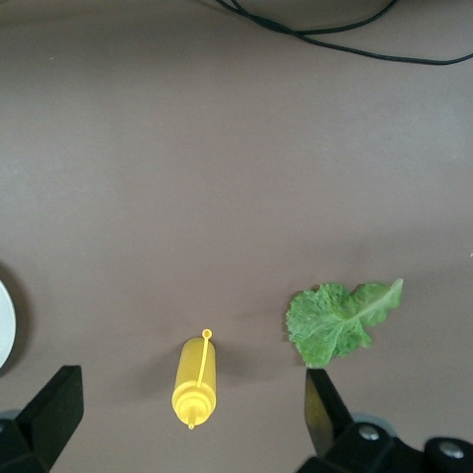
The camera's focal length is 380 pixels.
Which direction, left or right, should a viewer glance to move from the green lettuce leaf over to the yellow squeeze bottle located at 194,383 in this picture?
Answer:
Left
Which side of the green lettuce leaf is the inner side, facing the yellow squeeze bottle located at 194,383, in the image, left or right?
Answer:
Left
